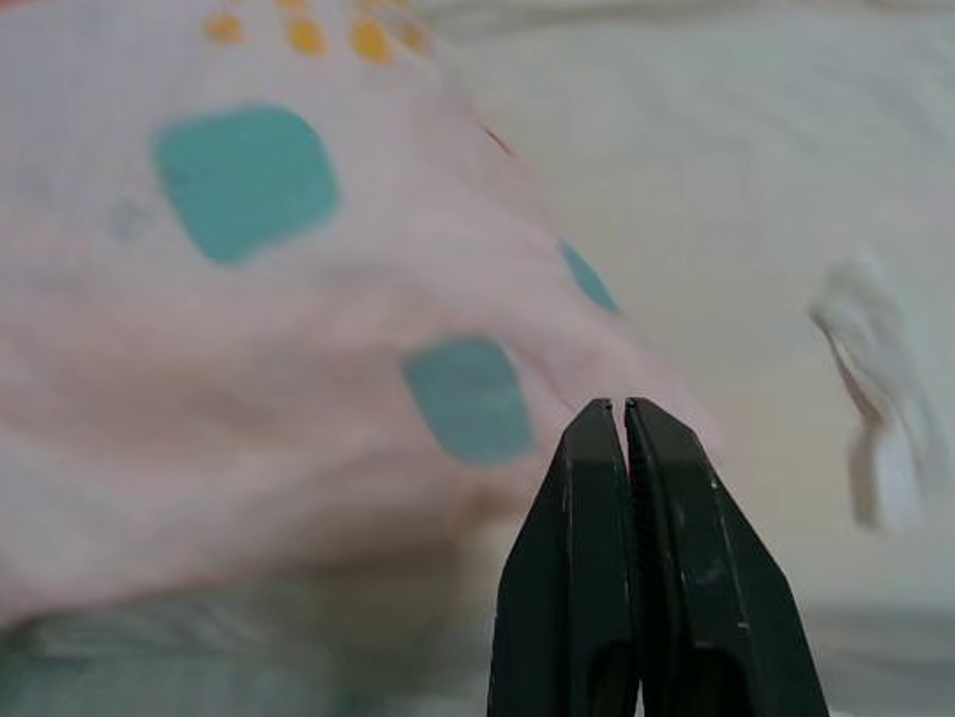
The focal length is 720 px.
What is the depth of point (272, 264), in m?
0.186
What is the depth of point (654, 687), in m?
0.076
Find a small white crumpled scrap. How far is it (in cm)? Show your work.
Location: (879, 396)
Edge pixels: (852, 262), (911, 524)
Size in the image = √((911 - 852)² + (524 - 262)²) = 269 px
True size ≈ 11.9 cm
Distance = focal length · true size / size in the image = 720 · 11.9 / 269 = 31.9 cm
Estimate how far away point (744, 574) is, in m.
0.075
